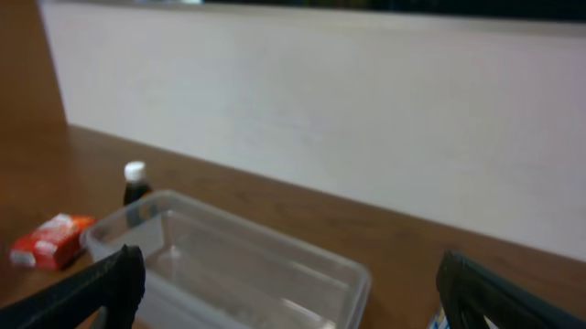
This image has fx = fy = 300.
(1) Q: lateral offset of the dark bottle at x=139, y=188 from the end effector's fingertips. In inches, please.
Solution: 10 in left.
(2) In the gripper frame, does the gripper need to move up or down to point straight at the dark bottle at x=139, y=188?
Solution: Down.
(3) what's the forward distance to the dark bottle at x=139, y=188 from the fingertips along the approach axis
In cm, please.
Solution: 34 cm.
